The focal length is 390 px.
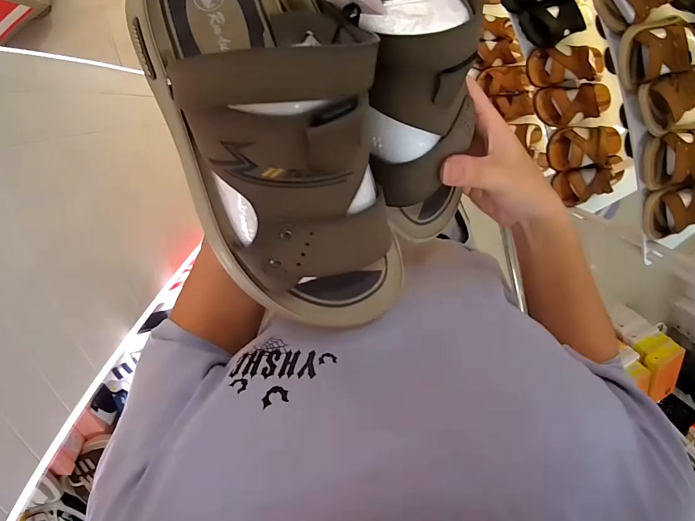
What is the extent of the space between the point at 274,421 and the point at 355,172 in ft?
0.478

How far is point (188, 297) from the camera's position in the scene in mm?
310

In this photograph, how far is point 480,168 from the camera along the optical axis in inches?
9.83

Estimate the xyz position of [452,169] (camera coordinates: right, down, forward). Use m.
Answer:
(0.068, -0.058, 0.238)

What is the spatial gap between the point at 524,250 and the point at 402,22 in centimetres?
23.6

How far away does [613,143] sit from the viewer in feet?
2.727

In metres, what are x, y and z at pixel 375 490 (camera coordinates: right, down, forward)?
(0.014, 0.115, 0.167)

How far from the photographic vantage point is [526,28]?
2.380 feet

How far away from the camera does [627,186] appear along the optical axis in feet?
2.958

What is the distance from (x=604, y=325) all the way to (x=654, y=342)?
1790 millimetres

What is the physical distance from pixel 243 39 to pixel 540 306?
1.100 feet

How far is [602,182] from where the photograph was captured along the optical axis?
0.842 metres

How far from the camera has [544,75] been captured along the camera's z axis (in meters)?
0.784

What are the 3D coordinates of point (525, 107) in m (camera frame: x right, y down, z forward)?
(0.684, -0.566, 1.277)

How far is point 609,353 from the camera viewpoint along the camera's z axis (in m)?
0.323

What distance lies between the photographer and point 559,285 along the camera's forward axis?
31.7cm
